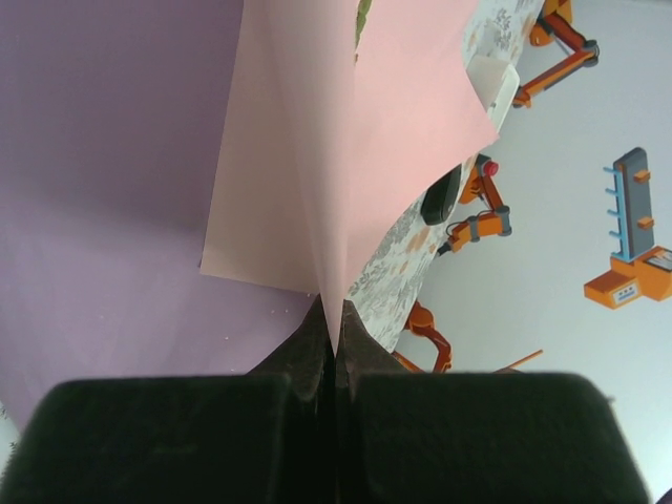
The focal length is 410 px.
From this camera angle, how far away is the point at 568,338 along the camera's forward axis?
69.5 cm

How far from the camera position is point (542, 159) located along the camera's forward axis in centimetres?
68.5

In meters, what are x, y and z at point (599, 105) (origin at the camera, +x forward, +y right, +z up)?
(0.637, 0.418, 0.230)

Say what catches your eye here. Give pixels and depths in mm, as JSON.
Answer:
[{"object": "paper", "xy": [399, 105], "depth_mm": 357}]

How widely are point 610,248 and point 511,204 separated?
0.542 feet

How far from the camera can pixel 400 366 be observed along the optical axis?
8.3 cm

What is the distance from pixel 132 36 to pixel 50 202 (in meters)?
0.067

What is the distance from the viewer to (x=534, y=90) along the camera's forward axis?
679 mm

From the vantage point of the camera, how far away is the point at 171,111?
0.561ft

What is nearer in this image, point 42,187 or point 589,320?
point 42,187

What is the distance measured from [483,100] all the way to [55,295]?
0.443m

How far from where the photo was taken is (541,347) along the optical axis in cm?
71.9

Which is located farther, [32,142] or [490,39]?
[490,39]

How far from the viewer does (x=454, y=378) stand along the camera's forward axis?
3.3cm

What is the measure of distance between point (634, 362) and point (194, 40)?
2.530 ft

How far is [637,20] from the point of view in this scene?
0.602 metres

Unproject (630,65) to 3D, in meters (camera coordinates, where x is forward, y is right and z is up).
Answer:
(0.612, 0.448, 0.281)

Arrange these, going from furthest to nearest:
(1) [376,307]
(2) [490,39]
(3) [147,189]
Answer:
(1) [376,307]
(2) [490,39]
(3) [147,189]
